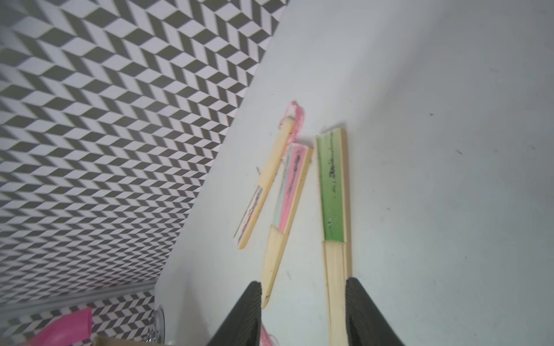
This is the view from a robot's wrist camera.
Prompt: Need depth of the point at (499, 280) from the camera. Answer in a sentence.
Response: Relative to the camera, the point at (499, 280) sits at a depth of 11.1 cm.

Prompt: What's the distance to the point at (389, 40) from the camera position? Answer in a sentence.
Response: The point at (389, 40) sits 17.7 cm from the camera.

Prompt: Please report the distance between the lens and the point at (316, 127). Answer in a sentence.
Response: From where the picture was taken, the point at (316, 127) is about 22.6 cm away.

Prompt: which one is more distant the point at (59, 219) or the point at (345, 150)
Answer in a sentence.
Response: Ranking the point at (59, 219) and the point at (345, 150) by depth, the farther comes out as the point at (59, 219).

